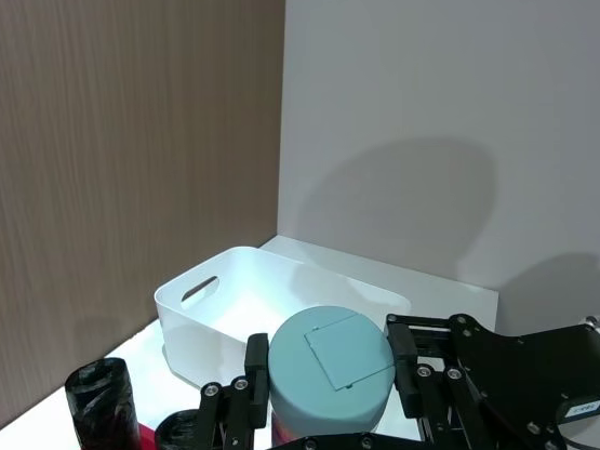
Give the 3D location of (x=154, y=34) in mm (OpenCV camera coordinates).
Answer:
(-194, -253, 557)

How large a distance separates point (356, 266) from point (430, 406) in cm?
73.1

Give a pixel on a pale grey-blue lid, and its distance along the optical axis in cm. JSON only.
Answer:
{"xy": [332, 368], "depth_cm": 16.6}

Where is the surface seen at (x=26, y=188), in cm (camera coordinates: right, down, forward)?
(-29.3, -3.9, 45.8)

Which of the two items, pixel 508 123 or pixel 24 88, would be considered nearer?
pixel 24 88

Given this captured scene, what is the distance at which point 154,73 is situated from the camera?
573 mm

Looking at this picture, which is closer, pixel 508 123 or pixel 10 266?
pixel 10 266

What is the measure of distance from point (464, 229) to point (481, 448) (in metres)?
0.71

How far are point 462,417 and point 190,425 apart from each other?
230mm

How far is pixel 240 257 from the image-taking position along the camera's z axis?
2.258 ft

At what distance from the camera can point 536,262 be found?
29.66 inches

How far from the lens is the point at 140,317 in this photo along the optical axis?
66.2cm

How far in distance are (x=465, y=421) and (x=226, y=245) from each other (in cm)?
71.6

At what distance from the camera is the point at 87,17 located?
0.47 metres

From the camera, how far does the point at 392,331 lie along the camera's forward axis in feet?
0.58

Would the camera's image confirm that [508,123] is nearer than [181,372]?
No

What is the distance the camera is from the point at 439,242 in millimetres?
822

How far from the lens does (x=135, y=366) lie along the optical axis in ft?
1.95
